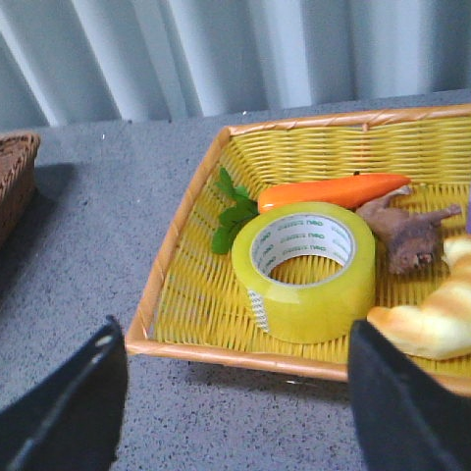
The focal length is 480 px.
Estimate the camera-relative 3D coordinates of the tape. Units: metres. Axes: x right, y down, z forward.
(0.056, 0.062, 0.338)
